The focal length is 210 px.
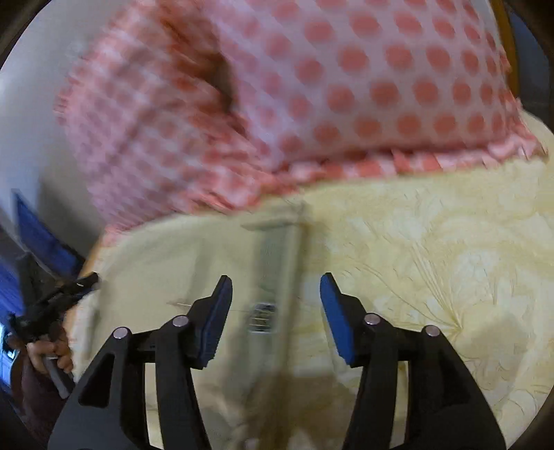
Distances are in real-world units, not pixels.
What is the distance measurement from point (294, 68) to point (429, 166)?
0.568 feet

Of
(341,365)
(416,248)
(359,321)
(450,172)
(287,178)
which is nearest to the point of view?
(359,321)

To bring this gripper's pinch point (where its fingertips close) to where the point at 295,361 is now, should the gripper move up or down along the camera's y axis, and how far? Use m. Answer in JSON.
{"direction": "down", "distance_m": 0.057}

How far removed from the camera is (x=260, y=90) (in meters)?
0.213

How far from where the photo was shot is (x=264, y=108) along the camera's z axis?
0.227 m

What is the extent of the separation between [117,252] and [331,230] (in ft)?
1.632

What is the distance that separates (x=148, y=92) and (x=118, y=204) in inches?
10.00

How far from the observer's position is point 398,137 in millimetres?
186

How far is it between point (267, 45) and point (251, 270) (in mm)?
228

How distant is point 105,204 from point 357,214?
1.732 ft

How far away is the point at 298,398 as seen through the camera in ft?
0.346

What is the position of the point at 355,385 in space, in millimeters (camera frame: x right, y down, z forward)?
(49, 99, 98)

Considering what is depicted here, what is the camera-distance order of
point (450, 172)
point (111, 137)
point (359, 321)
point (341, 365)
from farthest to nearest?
point (111, 137) > point (450, 172) > point (341, 365) > point (359, 321)

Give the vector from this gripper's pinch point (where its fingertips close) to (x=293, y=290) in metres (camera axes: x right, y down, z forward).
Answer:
(0.012, 0.014, 0.034)

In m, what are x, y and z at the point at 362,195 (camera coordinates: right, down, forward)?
(0.086, -0.031, 0.199)

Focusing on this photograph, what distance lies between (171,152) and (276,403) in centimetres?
34.1

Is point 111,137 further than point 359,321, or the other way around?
point 111,137

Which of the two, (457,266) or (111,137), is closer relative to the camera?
(457,266)

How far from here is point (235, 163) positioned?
0.972 feet

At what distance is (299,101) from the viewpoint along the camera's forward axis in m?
0.196

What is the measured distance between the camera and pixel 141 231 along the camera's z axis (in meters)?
0.395

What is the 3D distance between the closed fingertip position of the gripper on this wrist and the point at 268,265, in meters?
0.050

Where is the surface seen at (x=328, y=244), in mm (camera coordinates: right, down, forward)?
(45, 16, 180)

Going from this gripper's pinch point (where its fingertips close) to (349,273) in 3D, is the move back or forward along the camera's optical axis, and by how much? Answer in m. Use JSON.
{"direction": "forward", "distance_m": 0.026}

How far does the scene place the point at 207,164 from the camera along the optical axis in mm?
298

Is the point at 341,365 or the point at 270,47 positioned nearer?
the point at 341,365

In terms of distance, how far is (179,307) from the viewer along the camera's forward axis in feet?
0.648
